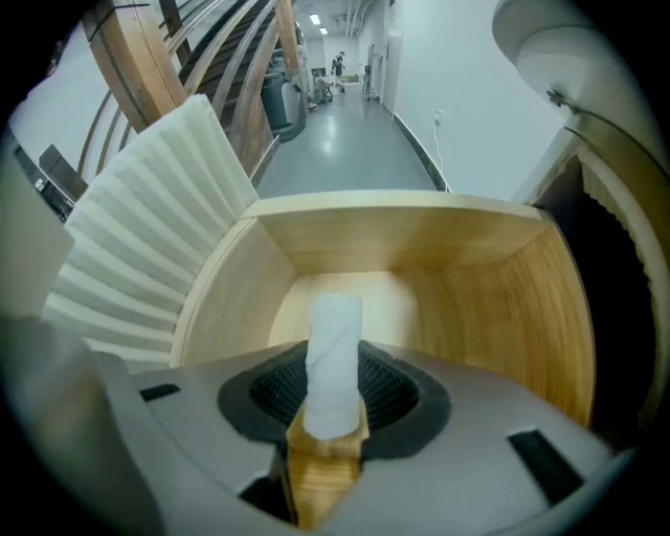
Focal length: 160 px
[INFO] camera distance point (458,286) minus point (463,250): 1.0 inches
[INFO] proximity winner point (361,150) vs point (239,181): point (239,181)
[INFO] point (335,387) depth value: 3.3 inches
[INFO] distance between point (458,286) and point (335,387): 6.5 inches
